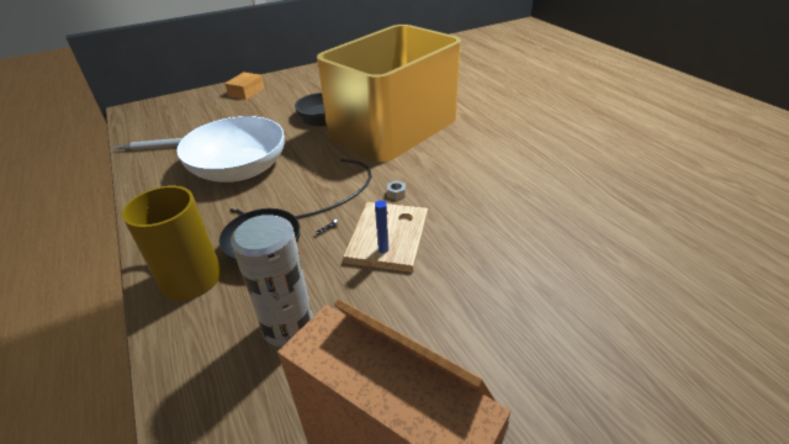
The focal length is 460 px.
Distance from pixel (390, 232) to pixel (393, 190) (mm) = 86
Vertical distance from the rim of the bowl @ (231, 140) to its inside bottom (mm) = 42
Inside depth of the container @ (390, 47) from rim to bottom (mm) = 131
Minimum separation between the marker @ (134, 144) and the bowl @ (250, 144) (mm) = 33
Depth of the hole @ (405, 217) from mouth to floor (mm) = 8
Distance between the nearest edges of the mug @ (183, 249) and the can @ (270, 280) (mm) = 89
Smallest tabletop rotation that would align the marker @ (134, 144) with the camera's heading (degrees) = 85
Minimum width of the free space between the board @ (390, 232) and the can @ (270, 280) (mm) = 80
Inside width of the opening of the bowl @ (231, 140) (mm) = 155
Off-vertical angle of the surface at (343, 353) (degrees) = 90
